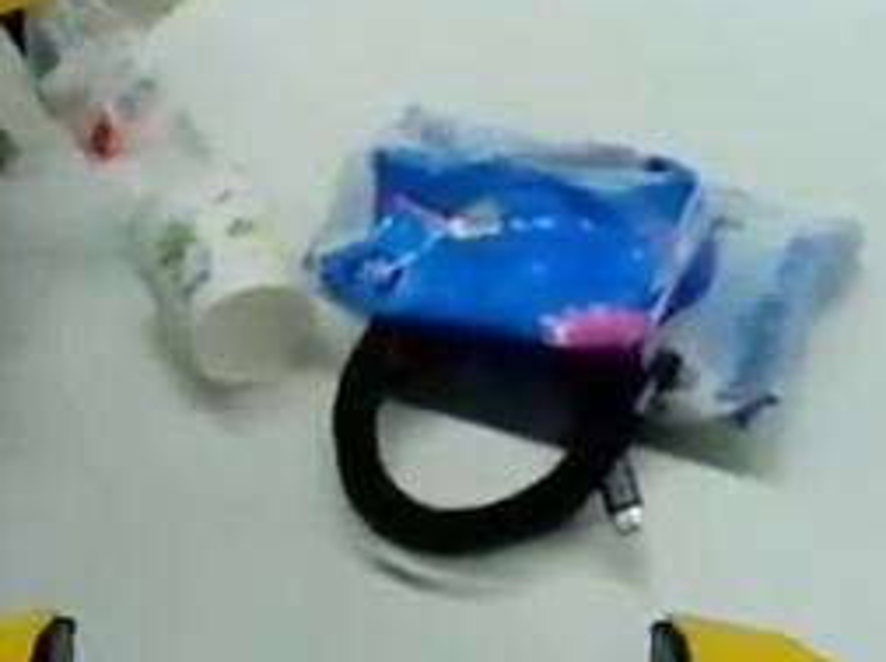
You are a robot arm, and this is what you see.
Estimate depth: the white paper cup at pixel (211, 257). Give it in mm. It's roughly 295 millimeters from the lens.
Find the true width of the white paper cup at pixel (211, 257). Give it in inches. About 2.3 inches across.
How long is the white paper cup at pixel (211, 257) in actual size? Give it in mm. 100 millimeters or so.
